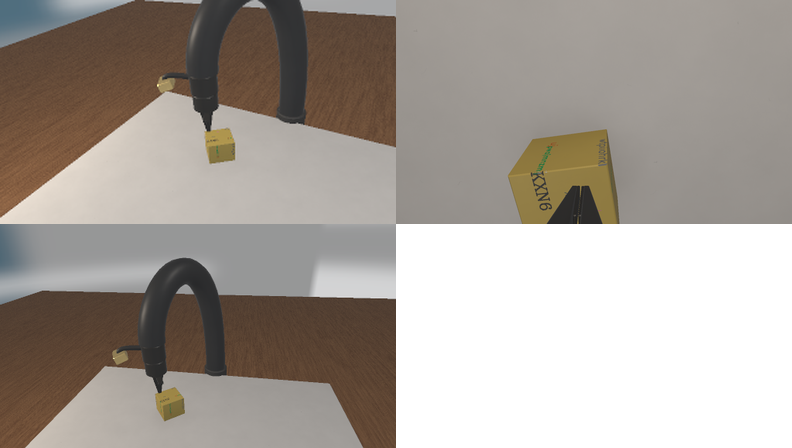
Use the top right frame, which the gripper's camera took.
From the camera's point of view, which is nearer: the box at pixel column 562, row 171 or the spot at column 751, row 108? The box at pixel column 562, row 171 is the nearer one.
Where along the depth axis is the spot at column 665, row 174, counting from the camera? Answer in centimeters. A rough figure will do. I'd say 23 centimeters.
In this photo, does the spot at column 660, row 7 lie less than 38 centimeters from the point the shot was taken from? yes
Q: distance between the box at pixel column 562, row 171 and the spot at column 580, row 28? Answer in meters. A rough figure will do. They're about 0.11 meters apart.
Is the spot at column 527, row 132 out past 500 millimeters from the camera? no
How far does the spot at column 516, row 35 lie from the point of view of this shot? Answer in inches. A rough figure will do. Estimated at 8 inches.
